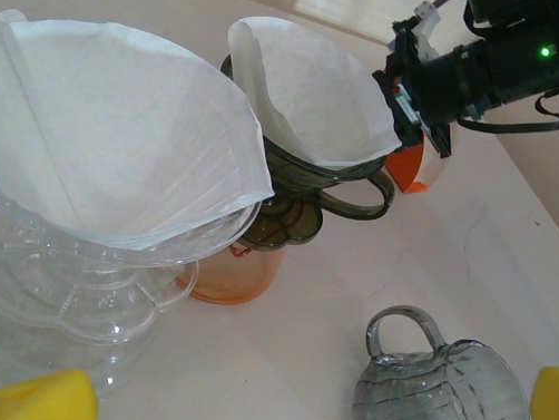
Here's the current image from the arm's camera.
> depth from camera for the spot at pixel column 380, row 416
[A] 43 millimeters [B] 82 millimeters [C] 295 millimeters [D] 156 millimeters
C
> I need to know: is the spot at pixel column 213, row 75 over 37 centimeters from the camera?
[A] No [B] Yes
A
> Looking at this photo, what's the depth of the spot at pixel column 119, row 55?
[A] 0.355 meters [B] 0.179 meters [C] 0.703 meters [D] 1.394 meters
B
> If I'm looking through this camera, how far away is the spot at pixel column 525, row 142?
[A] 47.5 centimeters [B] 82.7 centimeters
B
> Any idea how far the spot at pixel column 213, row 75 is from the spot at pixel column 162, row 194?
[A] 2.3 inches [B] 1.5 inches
A
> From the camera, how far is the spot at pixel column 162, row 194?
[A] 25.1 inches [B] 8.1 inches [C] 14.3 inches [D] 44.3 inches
B
